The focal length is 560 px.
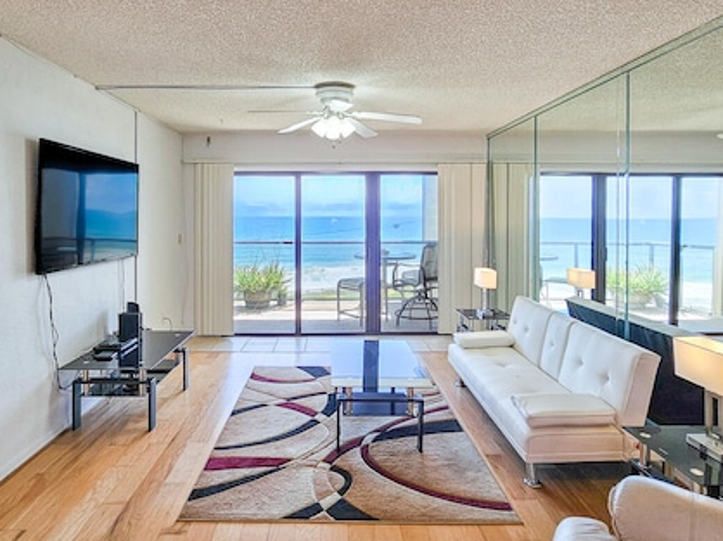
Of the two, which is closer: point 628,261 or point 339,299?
point 628,261

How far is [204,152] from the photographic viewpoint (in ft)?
20.8

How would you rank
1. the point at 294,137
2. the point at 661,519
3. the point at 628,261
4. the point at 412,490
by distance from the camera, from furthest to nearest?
the point at 294,137, the point at 628,261, the point at 412,490, the point at 661,519

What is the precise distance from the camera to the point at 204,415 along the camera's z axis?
3956 mm

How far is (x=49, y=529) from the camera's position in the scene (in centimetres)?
251

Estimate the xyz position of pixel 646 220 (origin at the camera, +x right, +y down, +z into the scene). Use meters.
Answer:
(1.83, -0.33, 3.67)

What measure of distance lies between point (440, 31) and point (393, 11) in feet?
1.32

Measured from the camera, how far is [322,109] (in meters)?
4.53

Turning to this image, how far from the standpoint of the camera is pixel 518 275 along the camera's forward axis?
5.72 meters

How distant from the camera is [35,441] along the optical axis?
3297 mm

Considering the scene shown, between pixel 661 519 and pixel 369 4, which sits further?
pixel 369 4

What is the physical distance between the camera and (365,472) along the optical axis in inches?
123

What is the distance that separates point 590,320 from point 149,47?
11.6 ft

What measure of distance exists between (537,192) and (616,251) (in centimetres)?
151

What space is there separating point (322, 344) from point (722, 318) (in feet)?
13.0

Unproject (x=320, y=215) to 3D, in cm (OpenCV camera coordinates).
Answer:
(-49, -67, 658)

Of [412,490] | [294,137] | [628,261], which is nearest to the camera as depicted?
[412,490]

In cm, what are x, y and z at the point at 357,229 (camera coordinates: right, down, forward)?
(-6, -50, 660)

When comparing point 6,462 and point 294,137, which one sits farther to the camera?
point 294,137

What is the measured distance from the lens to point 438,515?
271cm

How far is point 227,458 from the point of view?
10.7ft

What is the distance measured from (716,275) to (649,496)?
6.40ft

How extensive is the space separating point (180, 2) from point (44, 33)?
952mm
